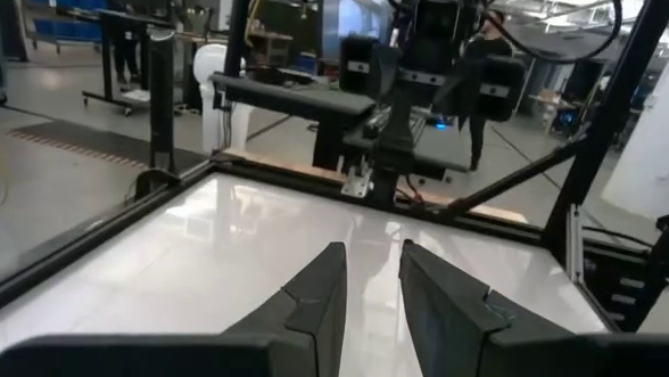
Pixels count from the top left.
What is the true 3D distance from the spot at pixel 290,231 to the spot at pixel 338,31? 0.673 meters.
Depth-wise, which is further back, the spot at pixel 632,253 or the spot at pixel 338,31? The spot at pixel 338,31.
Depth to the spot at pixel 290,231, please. 0.625 meters.
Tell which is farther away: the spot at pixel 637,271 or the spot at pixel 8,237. The spot at pixel 8,237.
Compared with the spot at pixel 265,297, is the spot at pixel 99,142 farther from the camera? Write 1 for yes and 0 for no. 1
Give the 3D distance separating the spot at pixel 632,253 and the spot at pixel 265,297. 0.770 meters.
